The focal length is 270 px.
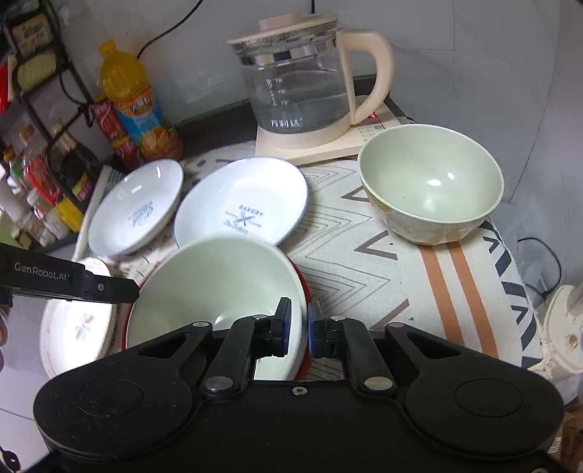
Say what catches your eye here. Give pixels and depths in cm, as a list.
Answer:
- large green bowl (211, 291): 21.2 cm
- smaller green bowl (430, 185): 29.6 cm
- cloth (400, 276): 24.8 cm

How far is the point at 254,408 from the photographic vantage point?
0.049m

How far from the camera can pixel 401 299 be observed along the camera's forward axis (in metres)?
0.236

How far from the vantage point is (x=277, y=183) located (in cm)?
34.1

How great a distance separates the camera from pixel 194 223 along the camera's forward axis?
0.330m

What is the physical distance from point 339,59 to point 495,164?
216 mm

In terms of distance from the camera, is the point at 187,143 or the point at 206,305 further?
the point at 187,143

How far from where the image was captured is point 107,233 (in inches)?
14.70

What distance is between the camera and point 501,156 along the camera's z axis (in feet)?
2.049

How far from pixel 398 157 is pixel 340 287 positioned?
0.162 metres

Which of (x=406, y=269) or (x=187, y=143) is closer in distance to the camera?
(x=406, y=269)

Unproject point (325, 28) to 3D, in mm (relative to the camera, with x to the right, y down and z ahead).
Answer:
(30, -239, 237)

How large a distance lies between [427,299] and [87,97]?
65.2 cm

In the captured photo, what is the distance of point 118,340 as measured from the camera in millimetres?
258

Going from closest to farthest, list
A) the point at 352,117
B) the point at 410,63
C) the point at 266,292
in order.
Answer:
the point at 266,292
the point at 352,117
the point at 410,63

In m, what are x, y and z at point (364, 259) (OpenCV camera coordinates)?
(0.065, 0.019, 0.266)

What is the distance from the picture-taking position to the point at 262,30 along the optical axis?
25.5cm

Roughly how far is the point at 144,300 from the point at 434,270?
258 millimetres
